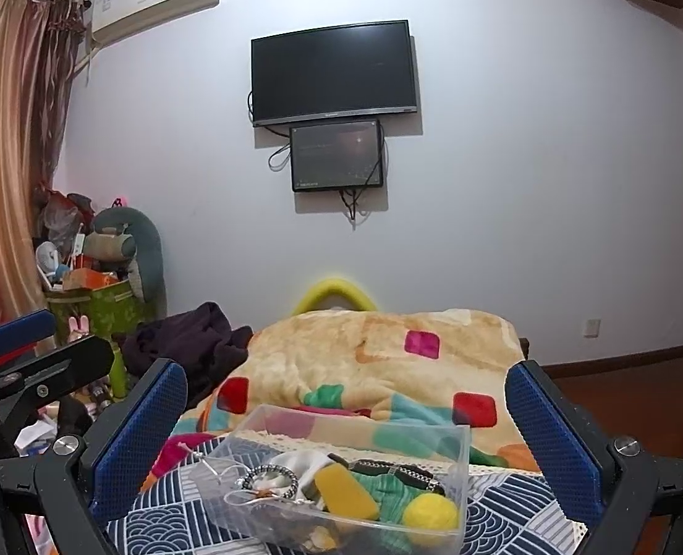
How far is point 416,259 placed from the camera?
1.661 m

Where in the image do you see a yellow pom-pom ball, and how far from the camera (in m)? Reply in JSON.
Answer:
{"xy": [431, 518], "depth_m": 0.258}

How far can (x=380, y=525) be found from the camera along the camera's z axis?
25.6 centimetres

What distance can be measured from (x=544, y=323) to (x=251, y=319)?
1.423m

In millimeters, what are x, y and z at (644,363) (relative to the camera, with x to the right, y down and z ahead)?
(1659, 493, 1570)

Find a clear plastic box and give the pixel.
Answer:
(256,421)

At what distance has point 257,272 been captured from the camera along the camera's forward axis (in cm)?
178.7

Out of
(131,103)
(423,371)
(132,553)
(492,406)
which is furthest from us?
(131,103)

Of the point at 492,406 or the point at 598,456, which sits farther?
the point at 492,406

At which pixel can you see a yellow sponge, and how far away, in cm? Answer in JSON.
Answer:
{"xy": [346, 492], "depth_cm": 29.2}

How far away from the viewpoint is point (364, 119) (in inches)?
59.32

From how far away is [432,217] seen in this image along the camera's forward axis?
1610 millimetres

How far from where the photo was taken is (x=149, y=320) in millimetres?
1771

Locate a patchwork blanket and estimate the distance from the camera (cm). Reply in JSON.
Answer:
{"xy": [386, 350], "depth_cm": 87.3}

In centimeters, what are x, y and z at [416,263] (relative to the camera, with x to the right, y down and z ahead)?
(33.2, -6.0, 166.5)

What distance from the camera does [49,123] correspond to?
161.8 cm

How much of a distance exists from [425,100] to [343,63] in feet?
1.281

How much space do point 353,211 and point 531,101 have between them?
37.86 inches

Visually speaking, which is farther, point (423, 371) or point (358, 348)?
point (358, 348)

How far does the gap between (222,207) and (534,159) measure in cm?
146.0

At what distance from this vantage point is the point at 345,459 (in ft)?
1.445
